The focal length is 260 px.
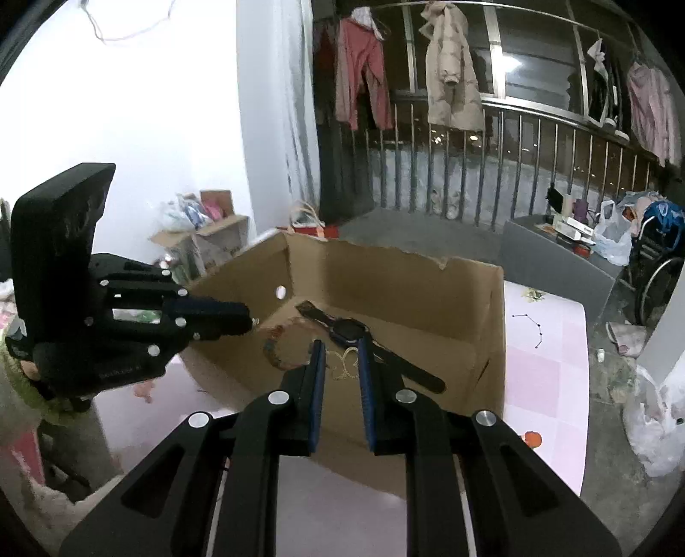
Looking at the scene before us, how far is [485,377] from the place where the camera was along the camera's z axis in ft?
0.561

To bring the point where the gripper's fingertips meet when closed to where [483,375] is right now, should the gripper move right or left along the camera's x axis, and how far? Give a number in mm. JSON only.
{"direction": "right", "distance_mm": 114}

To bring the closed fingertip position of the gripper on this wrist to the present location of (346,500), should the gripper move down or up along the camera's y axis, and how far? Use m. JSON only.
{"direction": "down", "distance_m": 0.142}

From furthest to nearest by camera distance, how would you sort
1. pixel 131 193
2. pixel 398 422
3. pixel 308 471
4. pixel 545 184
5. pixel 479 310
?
1. pixel 545 184
2. pixel 131 193
3. pixel 479 310
4. pixel 308 471
5. pixel 398 422

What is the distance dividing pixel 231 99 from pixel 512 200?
6.582 feet

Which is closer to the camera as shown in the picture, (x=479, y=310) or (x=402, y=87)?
(x=479, y=310)

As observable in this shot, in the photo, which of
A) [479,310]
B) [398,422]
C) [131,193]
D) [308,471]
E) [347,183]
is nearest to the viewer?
[398,422]

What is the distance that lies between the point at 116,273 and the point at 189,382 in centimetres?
20.4

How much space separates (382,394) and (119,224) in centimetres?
162.3

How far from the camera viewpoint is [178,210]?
119.2 cm

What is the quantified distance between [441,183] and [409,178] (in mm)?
289

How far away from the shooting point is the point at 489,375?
0.538ft

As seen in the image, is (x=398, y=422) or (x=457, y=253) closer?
(x=398, y=422)

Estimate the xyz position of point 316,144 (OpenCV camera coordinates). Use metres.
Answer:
(-0.122, -0.756, 1.272)

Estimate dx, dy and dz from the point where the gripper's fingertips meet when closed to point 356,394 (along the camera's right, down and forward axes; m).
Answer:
(0.018, 0.079, 0.134)

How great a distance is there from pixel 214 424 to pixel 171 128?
1.707 m

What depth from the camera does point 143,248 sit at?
49.03 inches

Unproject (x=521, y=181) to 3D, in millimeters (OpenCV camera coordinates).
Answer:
(1392, -787, 1546)

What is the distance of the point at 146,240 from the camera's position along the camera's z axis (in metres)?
1.241

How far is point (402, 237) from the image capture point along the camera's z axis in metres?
1.802

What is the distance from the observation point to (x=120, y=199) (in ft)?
3.375

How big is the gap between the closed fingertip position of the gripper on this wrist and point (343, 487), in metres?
0.143

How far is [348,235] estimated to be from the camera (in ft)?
6.192

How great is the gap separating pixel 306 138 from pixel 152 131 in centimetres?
91.8

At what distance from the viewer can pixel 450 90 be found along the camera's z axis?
1132mm

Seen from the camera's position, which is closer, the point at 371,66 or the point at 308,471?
the point at 308,471

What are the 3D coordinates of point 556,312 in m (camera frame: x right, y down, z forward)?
(0.350, 0.043, 0.317)
